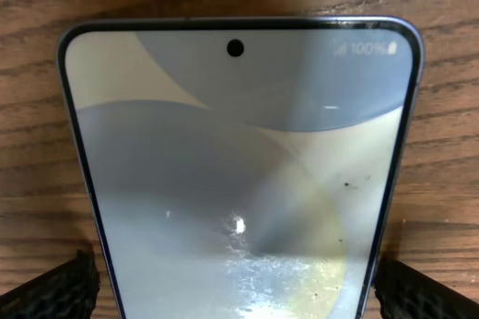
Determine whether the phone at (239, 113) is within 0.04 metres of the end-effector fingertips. No.
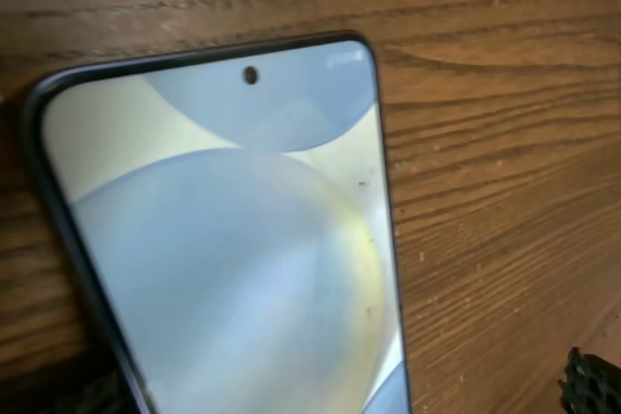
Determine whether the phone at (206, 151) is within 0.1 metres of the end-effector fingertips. Yes.
